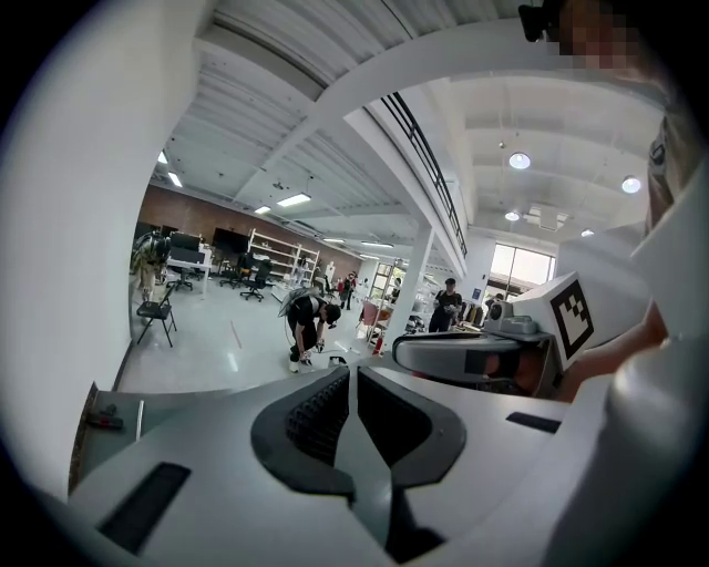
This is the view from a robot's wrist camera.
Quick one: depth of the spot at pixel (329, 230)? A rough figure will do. 578 cm
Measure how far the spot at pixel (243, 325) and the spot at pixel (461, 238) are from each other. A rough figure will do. 715 cm
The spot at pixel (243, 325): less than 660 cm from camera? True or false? true
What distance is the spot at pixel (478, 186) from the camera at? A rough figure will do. 497 cm
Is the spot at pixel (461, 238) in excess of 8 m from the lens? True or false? false
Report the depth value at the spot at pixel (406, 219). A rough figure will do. 361 cm
